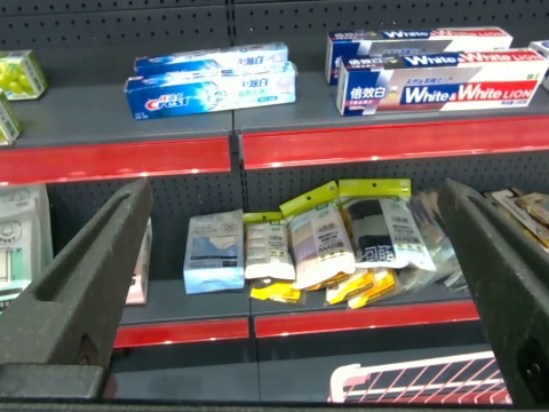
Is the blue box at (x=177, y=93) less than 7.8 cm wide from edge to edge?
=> yes
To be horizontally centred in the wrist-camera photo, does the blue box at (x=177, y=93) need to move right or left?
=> right
